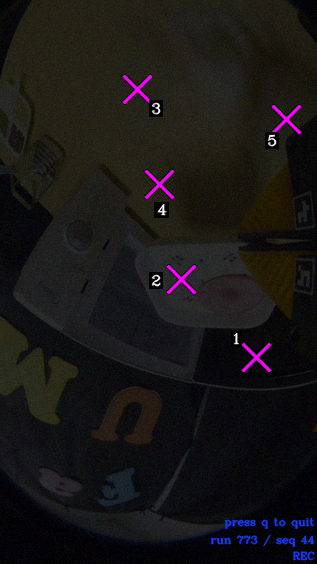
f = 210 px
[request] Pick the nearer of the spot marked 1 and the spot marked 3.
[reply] spot marked 3
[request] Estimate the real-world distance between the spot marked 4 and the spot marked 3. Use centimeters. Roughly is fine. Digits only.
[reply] 16
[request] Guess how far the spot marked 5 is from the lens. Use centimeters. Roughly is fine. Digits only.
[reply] 12
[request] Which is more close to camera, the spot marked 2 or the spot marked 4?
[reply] spot marked 2
